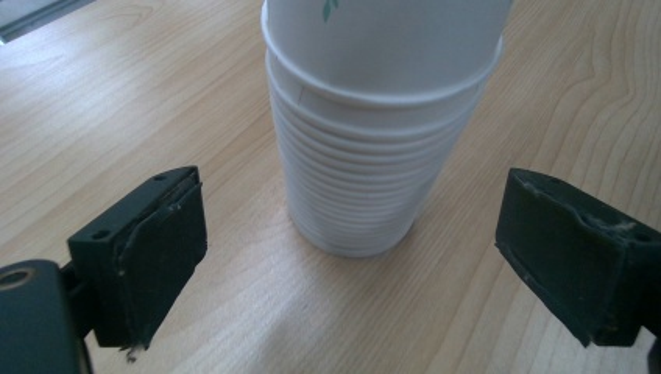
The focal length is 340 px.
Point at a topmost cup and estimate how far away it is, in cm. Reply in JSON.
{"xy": [378, 49], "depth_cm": 7.7}
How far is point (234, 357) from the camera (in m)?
0.151
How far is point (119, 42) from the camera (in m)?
0.265
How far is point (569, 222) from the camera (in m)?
0.066
